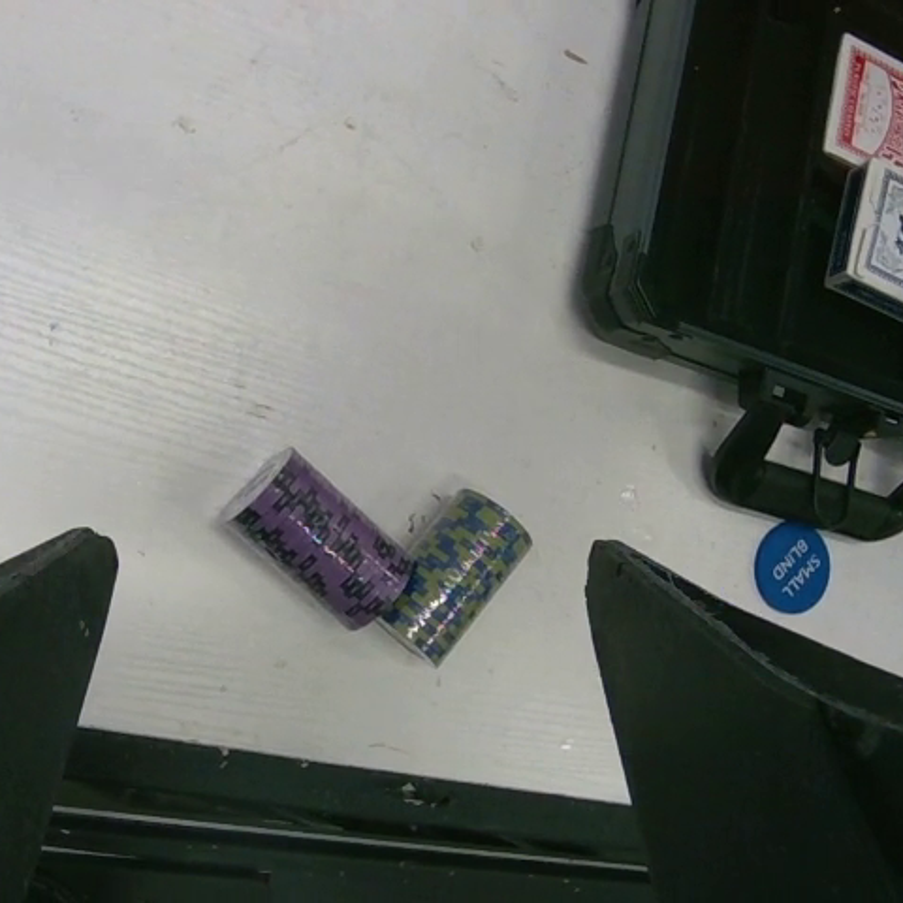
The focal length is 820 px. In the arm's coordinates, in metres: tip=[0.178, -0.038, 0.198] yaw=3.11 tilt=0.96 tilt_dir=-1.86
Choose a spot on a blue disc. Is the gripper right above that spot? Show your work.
Blue disc: pixel (791, 555)
Where the gripper would land: (203, 516)
Gap right in the image ≈ 0.307 m
Gap up in the image ≈ -0.022 m
Image right, in the arm's axes = (cos(yaw), sin(yaw)) = (cos(3.11), sin(3.11)) = (-1.000, 0.032)
Image up, in the arm's axes = (-sin(yaw), cos(yaw)) = (-0.032, -1.000)
Move = gap right · image right + gap up · image up = 0.307 · (-1.000, 0.032) + (-0.022) · (-0.032, -1.000) = (-0.306, 0.032) m
Target = tip + move = (0.178, -0.038) + (-0.306, 0.032) = (-0.128, -0.006) m
Length of the move = √((-0.306)² + 0.032²) = 0.308 m
Lined up (within 0.02 m)? 0.308 ≥ 0.02, so no
